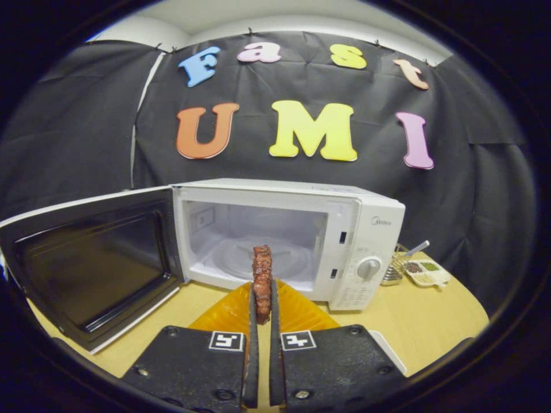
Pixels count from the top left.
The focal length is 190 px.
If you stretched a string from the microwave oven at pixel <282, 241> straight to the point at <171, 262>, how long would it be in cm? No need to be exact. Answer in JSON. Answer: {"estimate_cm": 36}
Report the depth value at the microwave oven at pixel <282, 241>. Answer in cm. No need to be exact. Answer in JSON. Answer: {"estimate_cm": 59}
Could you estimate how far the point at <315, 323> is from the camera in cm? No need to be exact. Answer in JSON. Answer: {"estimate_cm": 8}
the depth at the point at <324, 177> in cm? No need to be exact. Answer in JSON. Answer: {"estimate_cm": 69}
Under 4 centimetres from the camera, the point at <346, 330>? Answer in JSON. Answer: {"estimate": false}
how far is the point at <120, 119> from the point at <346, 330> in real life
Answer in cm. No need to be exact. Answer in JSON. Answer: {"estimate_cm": 104}
